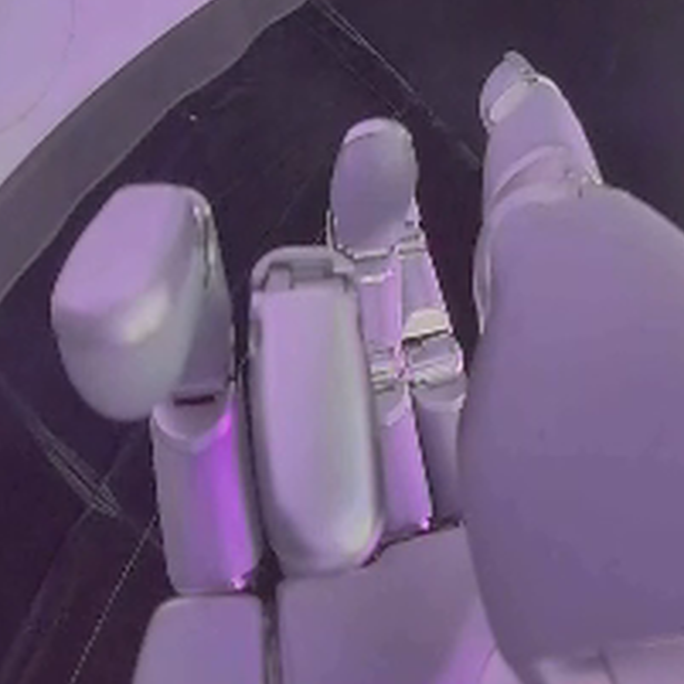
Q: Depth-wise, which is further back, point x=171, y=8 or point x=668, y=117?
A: point x=668, y=117
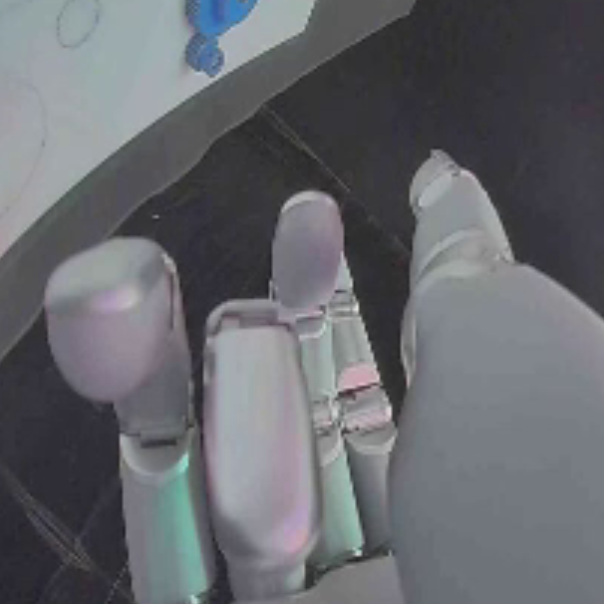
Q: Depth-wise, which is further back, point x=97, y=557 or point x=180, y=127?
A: point x=97, y=557
